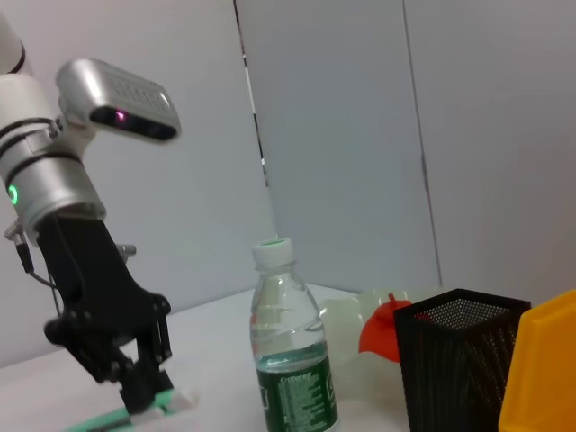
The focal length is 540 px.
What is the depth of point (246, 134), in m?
1.019
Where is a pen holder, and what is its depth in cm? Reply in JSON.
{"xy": [454, 361], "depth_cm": 37.3}
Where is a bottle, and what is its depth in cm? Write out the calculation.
Location: (290, 355)
Opposite edges: (251, 344), (324, 332)
Apparent size = sqrt((324 - 251)^2 + (344 - 332)^2) = 74 px
Real size ≈ 5.8 cm
Depth = focal length * real size / apparent size = 540 * 5.8 / 74 = 42.3 cm
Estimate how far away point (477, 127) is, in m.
0.619
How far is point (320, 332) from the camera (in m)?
0.432
